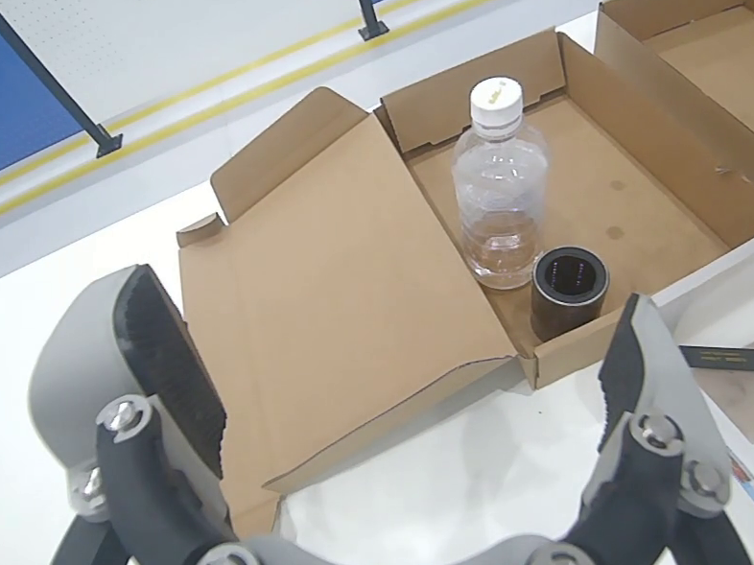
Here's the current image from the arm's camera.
To fit around the white cap, the fingers should spread 2.9 cm.
The z-distance from the camera to the white cap is 26.1 cm.
